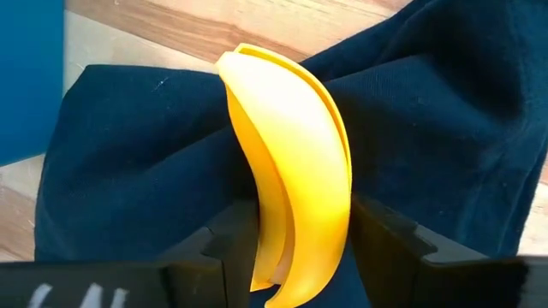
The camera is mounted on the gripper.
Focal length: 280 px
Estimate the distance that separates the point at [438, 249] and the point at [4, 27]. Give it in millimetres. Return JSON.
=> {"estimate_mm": 160}
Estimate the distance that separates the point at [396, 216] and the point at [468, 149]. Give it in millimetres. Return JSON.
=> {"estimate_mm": 38}
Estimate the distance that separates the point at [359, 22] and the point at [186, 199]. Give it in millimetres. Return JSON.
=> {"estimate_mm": 97}
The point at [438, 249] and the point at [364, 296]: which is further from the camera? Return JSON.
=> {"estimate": "point at [364, 296]"}
